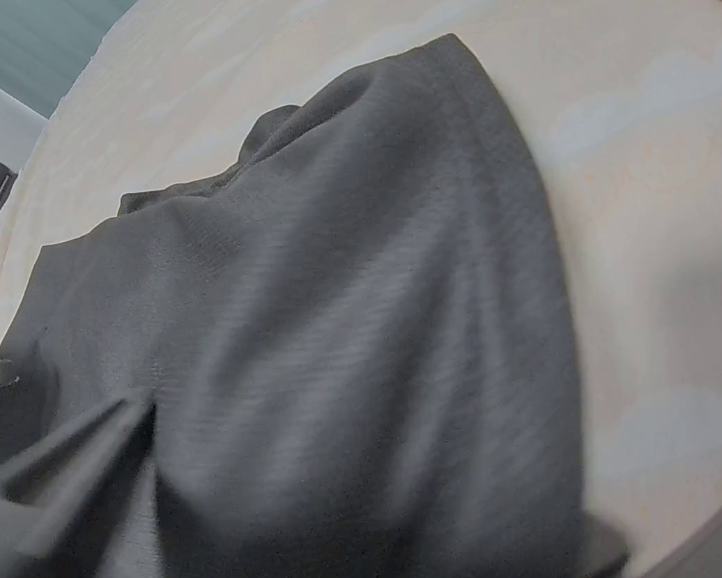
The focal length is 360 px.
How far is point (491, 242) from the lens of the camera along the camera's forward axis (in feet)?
0.319

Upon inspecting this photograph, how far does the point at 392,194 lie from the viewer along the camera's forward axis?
100 mm

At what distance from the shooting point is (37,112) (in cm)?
151.8

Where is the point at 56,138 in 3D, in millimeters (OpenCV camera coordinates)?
(-605, -286, 512)

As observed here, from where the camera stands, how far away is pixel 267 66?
6.94 inches

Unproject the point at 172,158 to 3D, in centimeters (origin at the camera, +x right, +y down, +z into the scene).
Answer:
(-11.5, -7.9, 19.3)

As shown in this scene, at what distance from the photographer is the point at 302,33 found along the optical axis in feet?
0.560

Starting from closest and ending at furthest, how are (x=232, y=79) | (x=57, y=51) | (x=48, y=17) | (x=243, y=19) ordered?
(x=232, y=79) → (x=243, y=19) → (x=48, y=17) → (x=57, y=51)

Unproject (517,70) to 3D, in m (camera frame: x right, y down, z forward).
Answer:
(0.054, -0.065, 0.103)

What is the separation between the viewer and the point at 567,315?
0.277 feet

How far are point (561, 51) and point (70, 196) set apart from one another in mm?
420

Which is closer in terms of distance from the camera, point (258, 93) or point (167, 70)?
point (258, 93)

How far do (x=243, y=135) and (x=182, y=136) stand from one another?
0.232ft

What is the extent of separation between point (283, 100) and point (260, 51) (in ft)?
0.220

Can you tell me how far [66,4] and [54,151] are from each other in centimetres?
139.6

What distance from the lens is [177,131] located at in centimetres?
20.5

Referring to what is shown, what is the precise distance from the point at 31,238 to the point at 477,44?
50.2cm

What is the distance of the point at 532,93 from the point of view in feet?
0.325

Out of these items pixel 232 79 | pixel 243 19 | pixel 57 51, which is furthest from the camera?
pixel 57 51

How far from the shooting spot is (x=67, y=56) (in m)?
1.227

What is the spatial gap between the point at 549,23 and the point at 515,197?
6.5cm

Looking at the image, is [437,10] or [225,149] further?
[225,149]

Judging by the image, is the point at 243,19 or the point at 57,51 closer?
the point at 243,19
